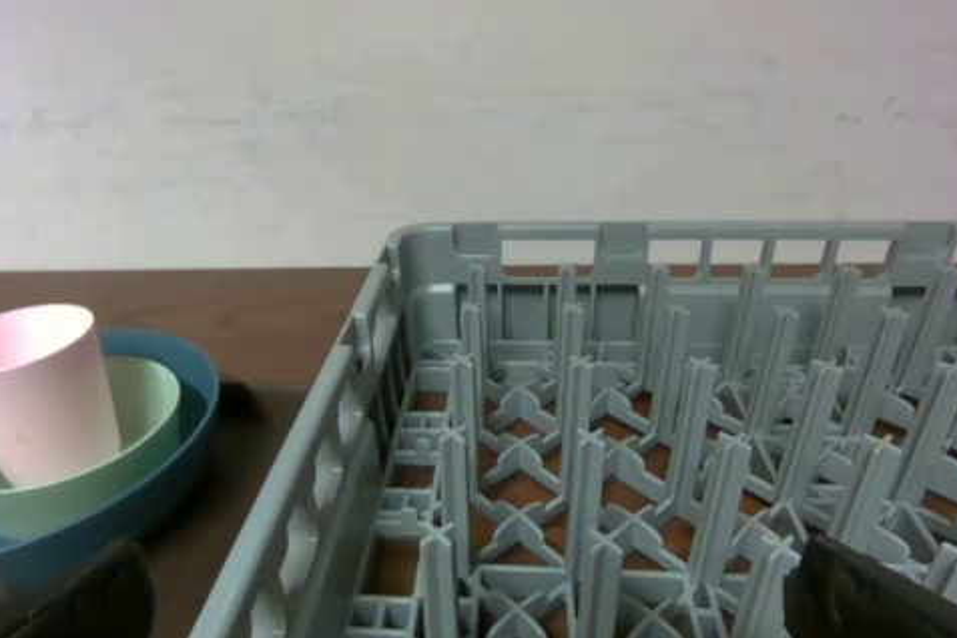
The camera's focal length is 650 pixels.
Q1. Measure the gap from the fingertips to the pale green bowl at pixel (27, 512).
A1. 27.8 cm

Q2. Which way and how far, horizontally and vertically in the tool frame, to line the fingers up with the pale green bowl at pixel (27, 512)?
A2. left 19.6 cm, then down 11.3 cm

